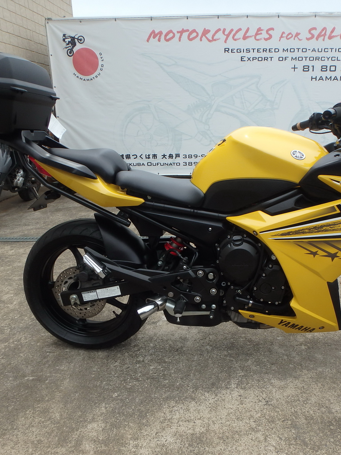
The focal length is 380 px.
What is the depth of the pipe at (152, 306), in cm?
158.2
